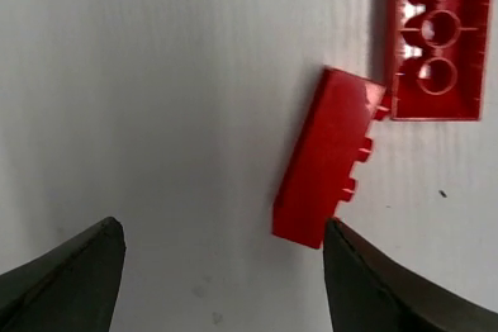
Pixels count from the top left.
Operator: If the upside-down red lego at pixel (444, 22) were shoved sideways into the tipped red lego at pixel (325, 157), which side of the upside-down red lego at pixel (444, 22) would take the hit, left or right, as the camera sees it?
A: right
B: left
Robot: B
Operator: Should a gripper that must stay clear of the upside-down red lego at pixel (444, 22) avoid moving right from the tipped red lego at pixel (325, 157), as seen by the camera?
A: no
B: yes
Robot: B
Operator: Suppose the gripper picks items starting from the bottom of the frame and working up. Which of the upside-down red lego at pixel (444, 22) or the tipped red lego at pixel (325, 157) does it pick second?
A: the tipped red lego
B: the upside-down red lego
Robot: B
